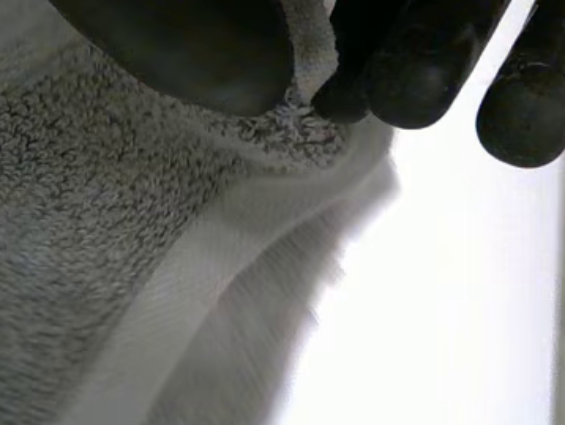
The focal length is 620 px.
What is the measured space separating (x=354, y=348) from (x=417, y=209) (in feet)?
0.328

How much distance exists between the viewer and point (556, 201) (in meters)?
0.540

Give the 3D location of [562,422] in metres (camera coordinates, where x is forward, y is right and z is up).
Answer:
(0.502, 0.229, -0.171)

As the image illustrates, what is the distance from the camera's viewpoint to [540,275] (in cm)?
50.5

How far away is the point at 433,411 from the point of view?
0.378 meters

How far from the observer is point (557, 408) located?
0.507m

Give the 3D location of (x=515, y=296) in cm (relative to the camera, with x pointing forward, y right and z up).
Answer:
(46.8, 17.8, -6.4)

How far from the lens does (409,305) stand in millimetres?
369

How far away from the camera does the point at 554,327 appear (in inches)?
20.82

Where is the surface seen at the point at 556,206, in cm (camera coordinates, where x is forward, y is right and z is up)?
(53.8, 24.4, 0.5)

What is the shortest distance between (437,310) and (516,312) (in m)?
0.112

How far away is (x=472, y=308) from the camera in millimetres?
421

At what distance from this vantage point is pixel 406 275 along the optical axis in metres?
0.370

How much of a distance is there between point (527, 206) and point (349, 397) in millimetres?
260

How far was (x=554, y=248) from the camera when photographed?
0.527 meters
